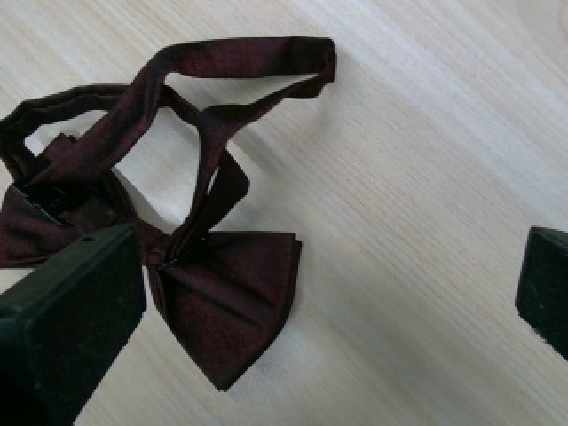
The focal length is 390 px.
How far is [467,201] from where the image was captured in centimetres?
14.2

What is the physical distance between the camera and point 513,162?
0.14 m

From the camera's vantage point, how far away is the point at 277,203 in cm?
15.3

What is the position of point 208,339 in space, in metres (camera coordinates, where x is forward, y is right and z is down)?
(0.137, -0.027, 0.045)

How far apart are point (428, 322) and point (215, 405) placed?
0.294 feet

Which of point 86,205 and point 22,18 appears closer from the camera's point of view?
point 86,205

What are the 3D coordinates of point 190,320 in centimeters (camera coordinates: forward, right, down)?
(13.8, -3.3, 3.8)

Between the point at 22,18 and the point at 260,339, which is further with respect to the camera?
the point at 22,18

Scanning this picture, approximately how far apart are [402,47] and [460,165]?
0.05 m

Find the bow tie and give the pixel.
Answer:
(213,286)

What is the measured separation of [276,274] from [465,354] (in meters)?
0.08

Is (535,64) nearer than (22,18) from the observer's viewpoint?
Yes

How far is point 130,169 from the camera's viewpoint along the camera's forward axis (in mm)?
164

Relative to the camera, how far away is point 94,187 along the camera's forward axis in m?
0.14

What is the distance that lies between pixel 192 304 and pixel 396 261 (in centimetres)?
7.7

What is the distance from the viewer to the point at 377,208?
0.15 metres

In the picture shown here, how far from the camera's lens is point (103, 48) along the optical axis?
16.9 cm

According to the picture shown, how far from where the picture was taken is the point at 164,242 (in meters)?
0.14
